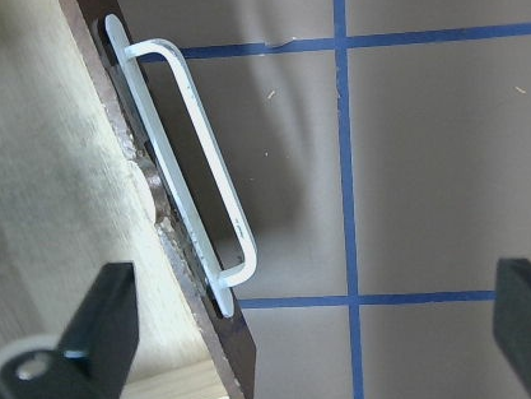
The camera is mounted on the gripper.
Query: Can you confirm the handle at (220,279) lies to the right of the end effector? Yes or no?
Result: no
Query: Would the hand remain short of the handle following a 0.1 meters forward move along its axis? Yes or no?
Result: yes
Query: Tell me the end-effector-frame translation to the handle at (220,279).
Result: 0.049 meters left; 0.104 meters down; 0.203 meters forward
